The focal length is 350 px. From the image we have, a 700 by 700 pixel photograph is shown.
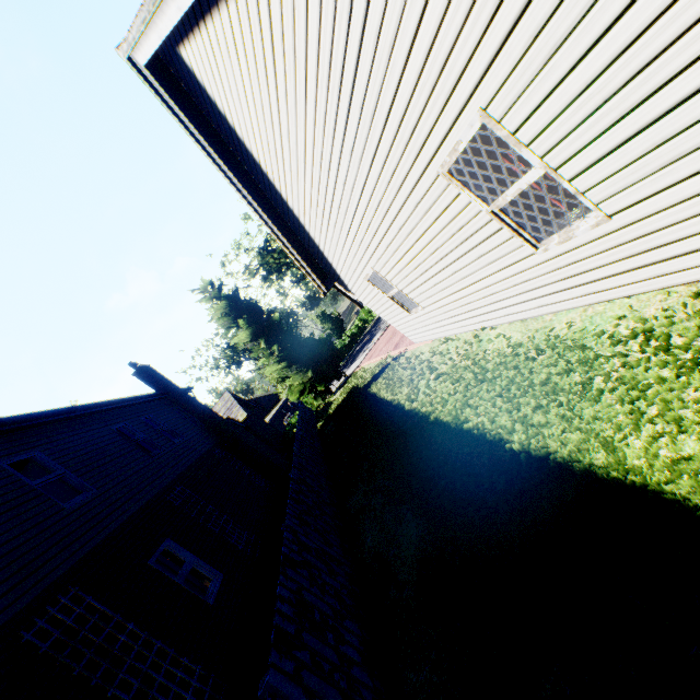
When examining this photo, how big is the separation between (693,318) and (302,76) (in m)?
4.79

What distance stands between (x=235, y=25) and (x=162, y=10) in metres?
0.85

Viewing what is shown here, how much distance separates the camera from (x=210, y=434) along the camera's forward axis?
53.5 feet

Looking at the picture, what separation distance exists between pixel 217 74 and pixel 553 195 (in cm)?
515

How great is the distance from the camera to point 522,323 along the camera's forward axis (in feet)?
18.8

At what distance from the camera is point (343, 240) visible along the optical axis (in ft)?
25.3

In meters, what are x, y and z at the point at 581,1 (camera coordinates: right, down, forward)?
(1.41, -2.12, 2.13)

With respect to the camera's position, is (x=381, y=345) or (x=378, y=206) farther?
(x=381, y=345)

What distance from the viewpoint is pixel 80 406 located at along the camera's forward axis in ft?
32.6

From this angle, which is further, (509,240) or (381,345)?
(381,345)

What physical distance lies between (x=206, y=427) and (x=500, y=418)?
15.5 meters

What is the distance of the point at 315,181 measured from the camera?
6223mm

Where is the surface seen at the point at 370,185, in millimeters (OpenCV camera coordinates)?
(304, -2471, 5254)

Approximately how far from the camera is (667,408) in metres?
2.64

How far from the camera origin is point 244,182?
7867mm

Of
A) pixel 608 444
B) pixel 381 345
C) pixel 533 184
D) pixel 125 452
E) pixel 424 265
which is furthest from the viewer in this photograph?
pixel 381 345

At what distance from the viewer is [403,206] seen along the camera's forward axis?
5.18m

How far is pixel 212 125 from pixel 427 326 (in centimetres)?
649

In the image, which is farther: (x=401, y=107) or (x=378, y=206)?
(x=378, y=206)

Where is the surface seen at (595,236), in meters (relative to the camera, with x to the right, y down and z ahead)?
(2.47, -1.14, 3.51)

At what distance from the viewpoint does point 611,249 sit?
352 centimetres

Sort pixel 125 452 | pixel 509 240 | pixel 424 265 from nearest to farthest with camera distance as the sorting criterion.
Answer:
pixel 509 240
pixel 424 265
pixel 125 452

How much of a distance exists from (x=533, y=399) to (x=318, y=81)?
4463mm
